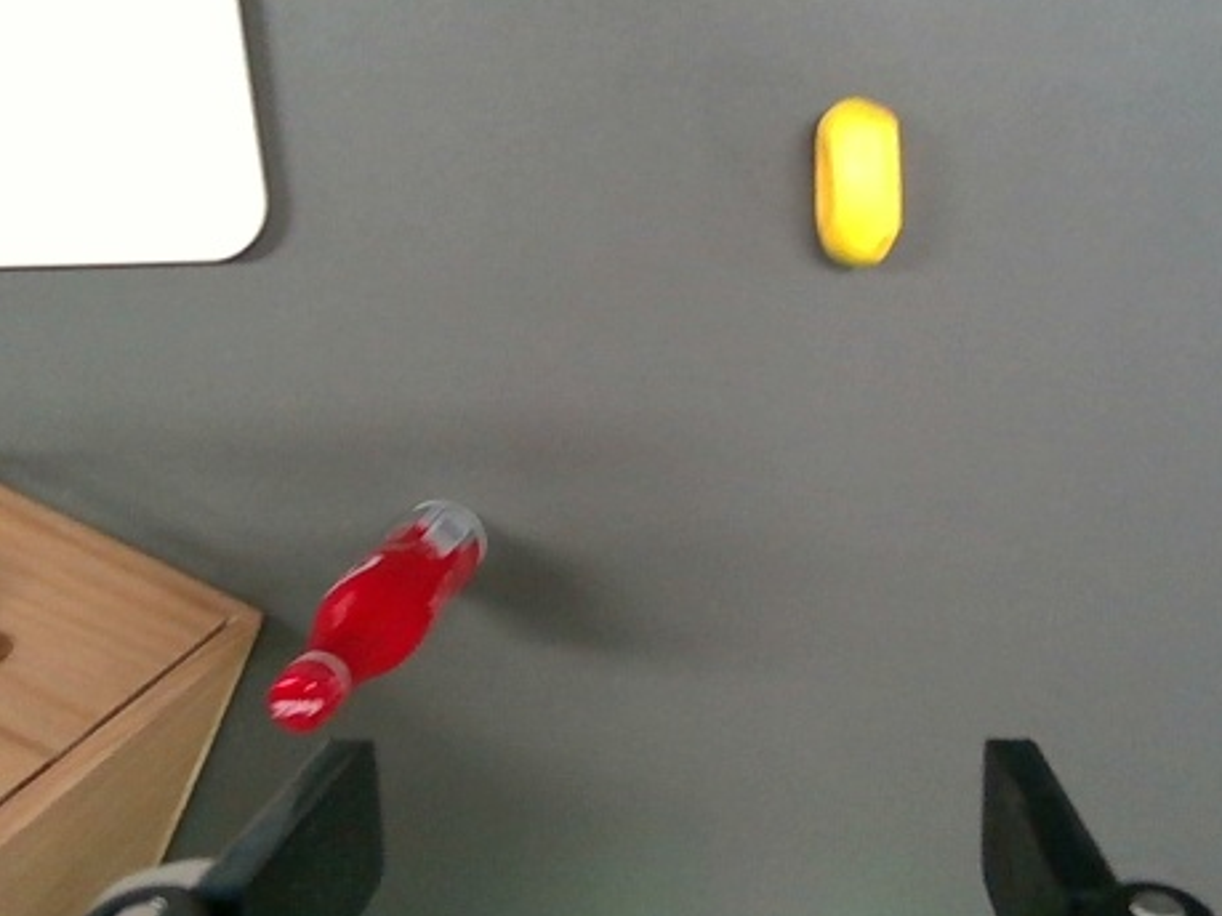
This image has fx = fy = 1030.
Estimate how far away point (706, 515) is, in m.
0.60
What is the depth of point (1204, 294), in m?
0.56
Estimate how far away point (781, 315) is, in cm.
56.8
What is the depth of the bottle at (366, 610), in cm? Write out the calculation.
Physical size ≈ 5.0 cm
Edges: (339, 583), (410, 654)
Size in pixels = √((410 − 339)² + (654 − 583)²) = 100 px
Distance from the camera = focal length × physical size ÷ size in pixels = 1030 × 5.0 ÷ 100 = 51.5 cm
